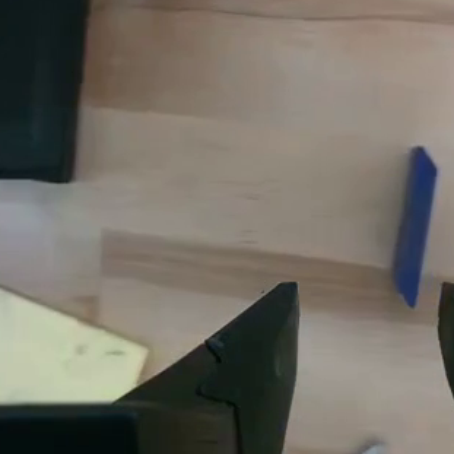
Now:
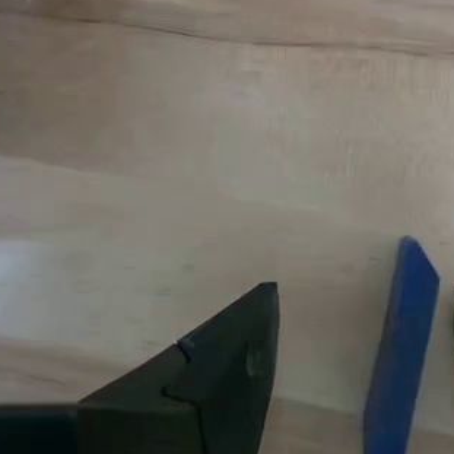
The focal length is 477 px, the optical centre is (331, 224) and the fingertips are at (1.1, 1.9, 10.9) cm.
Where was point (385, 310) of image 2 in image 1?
[401, 196]
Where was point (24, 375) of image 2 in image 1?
[164, 260]
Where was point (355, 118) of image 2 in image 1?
[378, 68]
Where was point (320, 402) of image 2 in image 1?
[361, 261]
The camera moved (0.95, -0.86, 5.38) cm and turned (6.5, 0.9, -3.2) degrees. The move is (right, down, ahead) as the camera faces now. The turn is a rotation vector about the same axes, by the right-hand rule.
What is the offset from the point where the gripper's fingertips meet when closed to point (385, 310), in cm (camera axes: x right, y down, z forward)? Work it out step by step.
Match in image 1: (401, 196)
Lens distortion: small
Without the rotation = (401, 196) rotated by (-6.5, -0.9, 3.2) degrees = (393, 254)
Shift in y = 254 - 310 = -56 px
Pixels from centre = 254 - 224 = 30 px
Depth = (focal length * move down - pixels from centre * move ahead) / shift = (477 * (-0.86) - 30 * 5.38) / (-56) = (-410.22 - 161.4) / (-56) = -571.62 / (-56) = 10.2 cm
Right of the camera = (x - centre x) * depth / focal length = (385 - 331) * 10.2 / 477 = 1.2 cm
Down from the camera = (y - centre y) * depth / focal length = (310 - 224) * 10.2 / 477 = 1.8 cm
Offset = (right, down, depth) - fingertips = (1.2, 1.8, 10.2) - (1.1, 1.9, 10.9) = (0.1, -0.1, -0.7) cm
Is that point where the fingertips would close? yes
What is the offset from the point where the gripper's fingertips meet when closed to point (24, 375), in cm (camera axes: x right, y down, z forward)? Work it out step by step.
Match in image 1: (164, 260)
Lens distortion: small
Without the rotation = (164, 260) rotated by (-6.5, -0.9, 3.2) degrees = (150, 306)
Shift in x = 150 - 24 = 126 px
Pixels from centre = 150 - 331 = -181 px
Depth = (focal length * move right - pixels from centre * move ahead) / shift = (477 * 0.95 - (-181) * 5.38) / 126 = (453.15 - (-973.78)) / 126 = 1426.93 / 126 = 11.3 cm
Right of the camera = (x - centre x) * depth / focal length = (24 - 331) * 11.3 / 477 = -7.3 cm
Down from the camera = (y - centre y) * depth / focal length = (375 - 224) * 11.3 / 477 = 3.6 cm
Offset = (right, down, depth) - fingertips = (-7.3, 3.6, 11.3) - (1.1, 1.9, 10.9) = (-8.4, 1.7, 0.4) cm
Is that point where the fingertips would close? no
